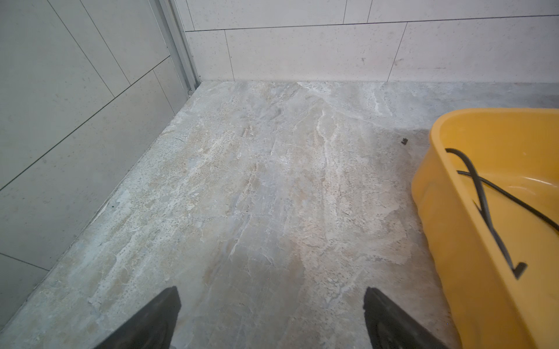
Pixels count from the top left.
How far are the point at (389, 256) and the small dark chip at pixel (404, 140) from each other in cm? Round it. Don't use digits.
fifteen centimetres

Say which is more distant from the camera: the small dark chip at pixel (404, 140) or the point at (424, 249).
the small dark chip at pixel (404, 140)

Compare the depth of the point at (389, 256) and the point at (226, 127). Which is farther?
the point at (226, 127)

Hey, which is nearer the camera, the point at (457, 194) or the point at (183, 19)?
the point at (457, 194)

